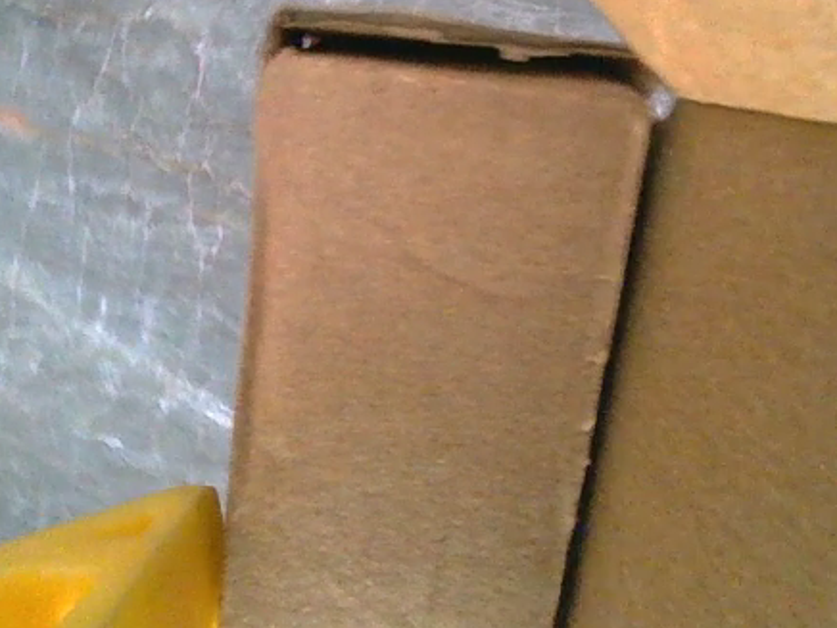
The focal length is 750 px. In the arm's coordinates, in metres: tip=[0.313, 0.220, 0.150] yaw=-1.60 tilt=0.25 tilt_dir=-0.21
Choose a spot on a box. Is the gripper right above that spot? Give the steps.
Box: pixel (432, 375)
Where the gripper would land: (423, 516)
Error right in the image ≈ 0.001 m
Error up in the image ≈ 0.024 m
Image right, in the arm's axes = (cos(yaw), sin(yaw)) = (cos(-1.60), sin(-1.60)) = (-0.029, -1.000)
Image up, in the arm's axes = (-sin(yaw), cos(yaw)) = (1.000, -0.029)
Move = error right × image right + error up × image up = 0.001 × (-0.029, -1.000) + 0.024 × (1.000, -0.029) = (0.024, -0.002) m
Goal = tip + move = (0.313, 0.220) + (0.024, -0.002) = (0.337, 0.218) m
Distance to move = √(0.024² + (-0.002)²) = 0.024 m
Lined up (within 0.02 m)? 0.024 ≥ 0.02, so no
